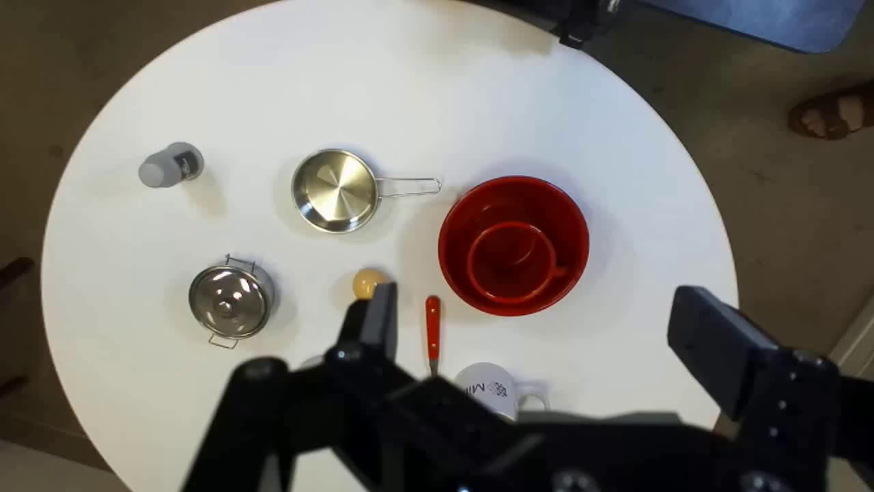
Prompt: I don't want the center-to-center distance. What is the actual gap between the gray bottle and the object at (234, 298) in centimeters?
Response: Approx. 9.5 cm.

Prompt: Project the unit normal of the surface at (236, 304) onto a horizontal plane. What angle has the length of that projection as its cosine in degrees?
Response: Approx. 88°.

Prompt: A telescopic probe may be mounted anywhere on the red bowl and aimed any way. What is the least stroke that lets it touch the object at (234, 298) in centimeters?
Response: Approx. 21.1 cm.

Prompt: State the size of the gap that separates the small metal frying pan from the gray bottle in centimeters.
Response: Approx. 10.5 cm.

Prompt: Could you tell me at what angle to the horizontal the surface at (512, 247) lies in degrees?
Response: Approx. 1°.

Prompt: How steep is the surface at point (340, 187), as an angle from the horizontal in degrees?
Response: Approx. 1°.

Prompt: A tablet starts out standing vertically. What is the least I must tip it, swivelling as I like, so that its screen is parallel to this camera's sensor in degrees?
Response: Approx. 69°.

